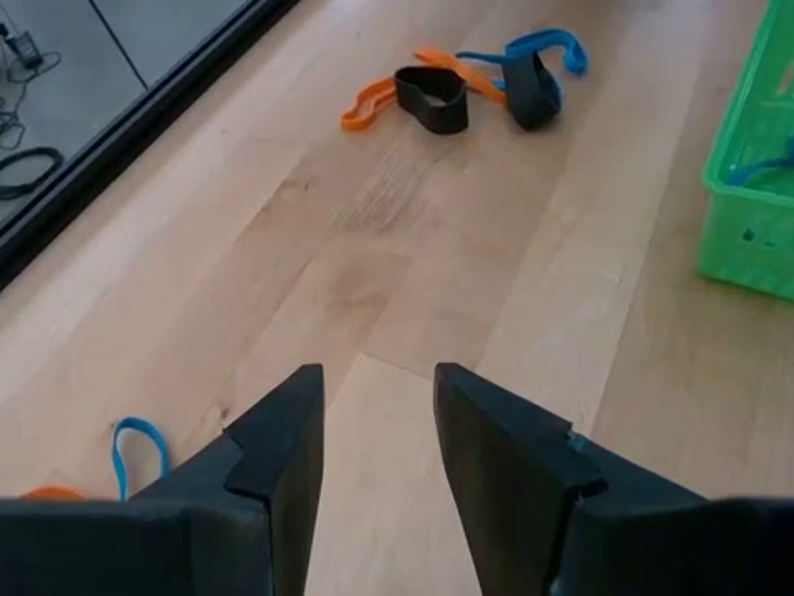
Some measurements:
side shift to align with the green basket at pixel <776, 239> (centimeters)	right 14.2
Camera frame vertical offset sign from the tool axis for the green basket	up
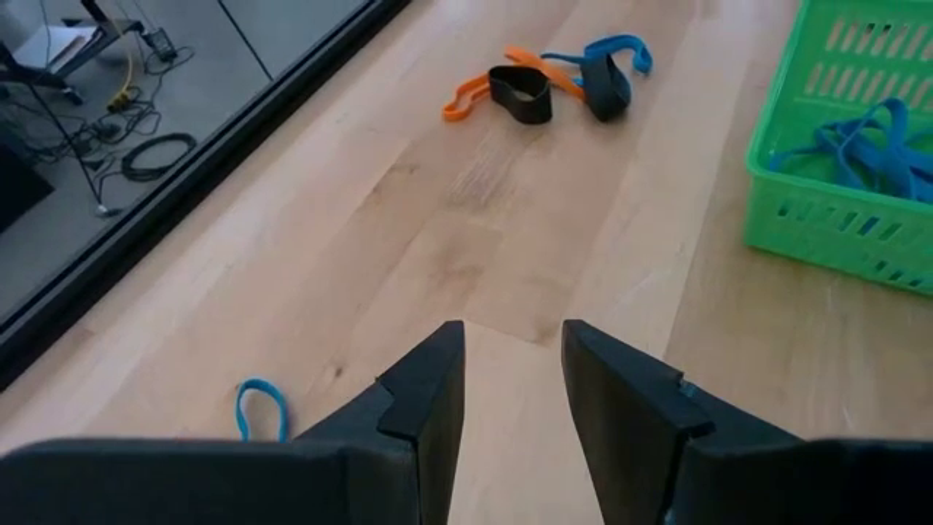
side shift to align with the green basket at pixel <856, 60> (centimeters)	right 20.0
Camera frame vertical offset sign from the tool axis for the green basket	up
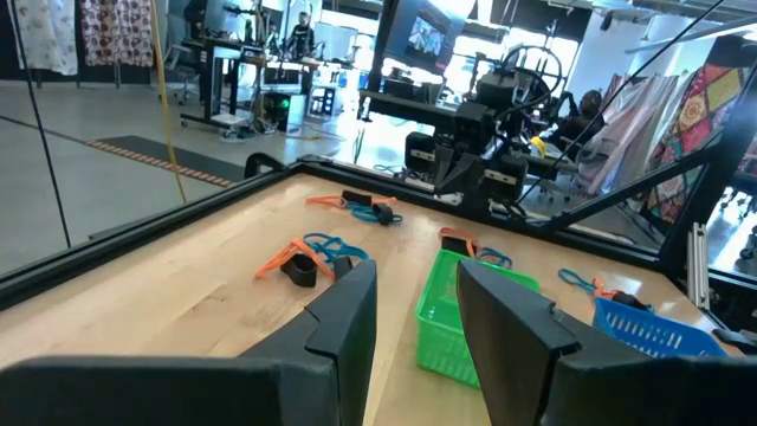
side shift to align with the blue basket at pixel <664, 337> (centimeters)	right 28.9
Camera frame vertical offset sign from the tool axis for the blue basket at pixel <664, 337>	down
